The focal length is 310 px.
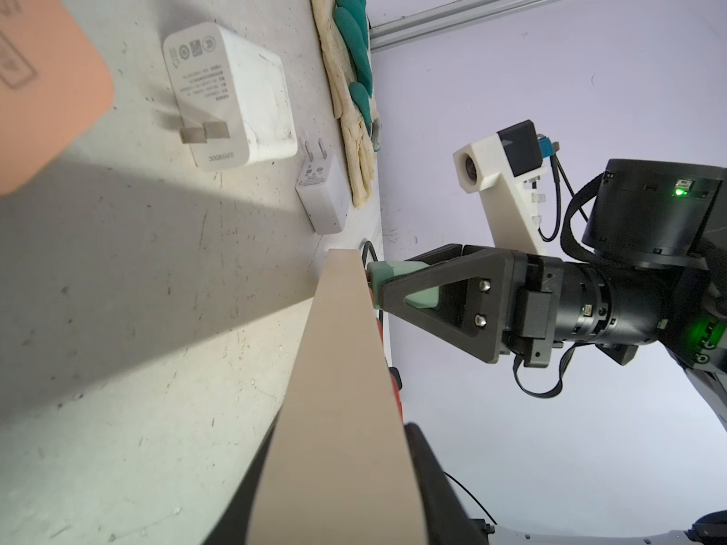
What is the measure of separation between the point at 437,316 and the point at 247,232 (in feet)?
0.438

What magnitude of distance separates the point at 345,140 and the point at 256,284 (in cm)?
22.1

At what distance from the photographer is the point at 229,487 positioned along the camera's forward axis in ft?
0.480

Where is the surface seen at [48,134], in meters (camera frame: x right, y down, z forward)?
(-0.063, -0.026, 0.058)

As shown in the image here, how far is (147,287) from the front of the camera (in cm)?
10.9

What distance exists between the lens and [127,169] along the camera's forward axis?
101mm

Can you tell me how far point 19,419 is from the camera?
0.074 m

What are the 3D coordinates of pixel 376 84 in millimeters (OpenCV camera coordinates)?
(27, -392, 678)

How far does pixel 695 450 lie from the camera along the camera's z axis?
1.860ft

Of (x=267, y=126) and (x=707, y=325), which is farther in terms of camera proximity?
(x=707, y=325)

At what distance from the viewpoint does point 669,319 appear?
0.740 ft

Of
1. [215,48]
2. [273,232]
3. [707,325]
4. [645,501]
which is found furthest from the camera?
[645,501]

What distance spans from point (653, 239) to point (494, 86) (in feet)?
1.743

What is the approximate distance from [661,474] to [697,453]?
67 mm

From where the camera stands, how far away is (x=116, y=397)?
0.097 m

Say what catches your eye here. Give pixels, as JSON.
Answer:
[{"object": "green plug", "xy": [384, 273]}]

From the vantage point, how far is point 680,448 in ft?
1.883

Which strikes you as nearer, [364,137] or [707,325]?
[707,325]
